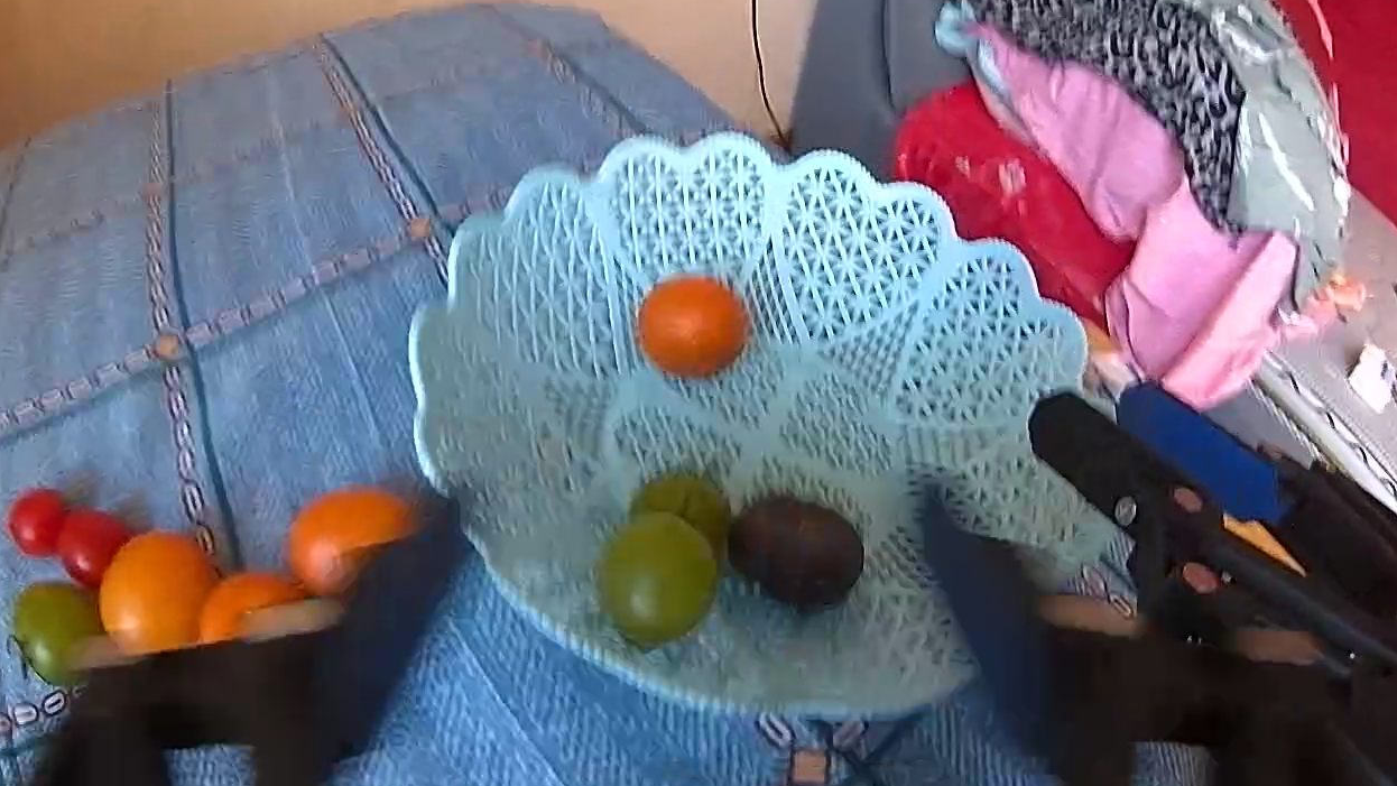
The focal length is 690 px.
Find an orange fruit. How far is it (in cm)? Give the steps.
Pixel: (694, 324)
Edges: (653, 288), (731, 366)
Span in the image = √((731 − 653)² + (366 − 288)²) = 110 px
Real span ≈ 3.8 cm
Depth = focal length × real span / span in the image = 690 × 3.8 / 110 = 23.8 cm
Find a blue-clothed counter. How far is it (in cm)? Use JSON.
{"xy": [173, 249], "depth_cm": 26.6}
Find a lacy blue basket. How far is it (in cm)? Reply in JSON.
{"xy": [924, 271], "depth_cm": 27.1}
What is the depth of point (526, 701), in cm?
16.8
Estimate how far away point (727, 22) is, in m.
1.39
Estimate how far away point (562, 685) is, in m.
0.17
